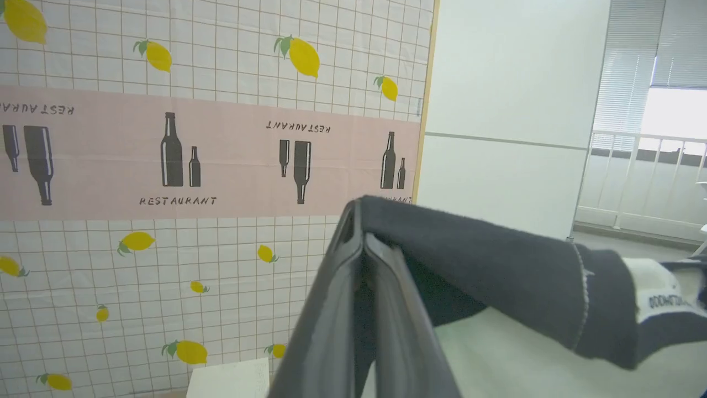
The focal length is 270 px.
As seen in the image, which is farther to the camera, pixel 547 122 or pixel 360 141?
pixel 547 122

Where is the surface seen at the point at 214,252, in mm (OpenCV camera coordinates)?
(-375, 174, 740)

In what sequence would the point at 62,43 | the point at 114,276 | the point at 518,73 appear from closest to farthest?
the point at 62,43, the point at 114,276, the point at 518,73

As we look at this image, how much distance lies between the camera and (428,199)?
1.177 metres

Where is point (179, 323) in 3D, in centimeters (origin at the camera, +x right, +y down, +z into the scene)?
(-48.1, 37.9, 74.7)

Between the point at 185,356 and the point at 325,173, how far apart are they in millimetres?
672

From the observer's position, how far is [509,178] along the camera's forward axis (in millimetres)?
1331

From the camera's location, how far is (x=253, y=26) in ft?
2.177

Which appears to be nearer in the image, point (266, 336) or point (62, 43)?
point (62, 43)

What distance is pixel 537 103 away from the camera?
130.6 centimetres

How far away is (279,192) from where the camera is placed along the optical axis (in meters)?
0.769

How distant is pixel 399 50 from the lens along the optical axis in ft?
2.648

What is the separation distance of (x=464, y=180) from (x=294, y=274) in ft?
2.776

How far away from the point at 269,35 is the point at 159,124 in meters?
0.342

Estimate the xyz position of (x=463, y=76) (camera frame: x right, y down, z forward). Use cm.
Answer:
(46.3, -46.7, 112.4)

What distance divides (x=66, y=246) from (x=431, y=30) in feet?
3.710

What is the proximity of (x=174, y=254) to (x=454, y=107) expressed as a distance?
43.98 inches

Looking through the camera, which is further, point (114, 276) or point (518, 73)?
point (518, 73)

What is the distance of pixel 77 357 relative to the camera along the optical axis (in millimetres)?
676

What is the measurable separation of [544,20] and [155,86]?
1555mm

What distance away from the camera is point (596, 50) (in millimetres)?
1371

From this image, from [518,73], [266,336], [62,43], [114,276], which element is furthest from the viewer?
[518,73]

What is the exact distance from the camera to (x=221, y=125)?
26.94 inches
